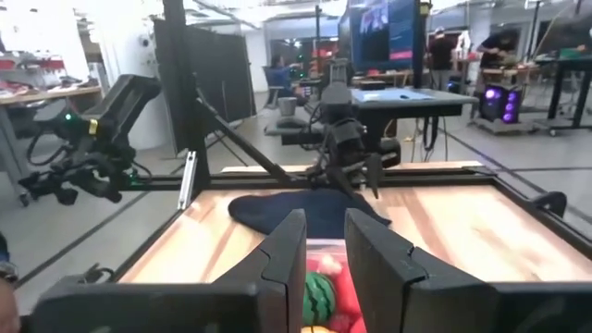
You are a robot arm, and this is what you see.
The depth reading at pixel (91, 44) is 361 centimetres.
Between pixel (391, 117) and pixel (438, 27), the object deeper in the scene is pixel (438, 27).
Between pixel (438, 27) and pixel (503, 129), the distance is 156 centimetres.
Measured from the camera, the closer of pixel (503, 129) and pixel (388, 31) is pixel (388, 31).
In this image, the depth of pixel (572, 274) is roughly 43 centimetres.
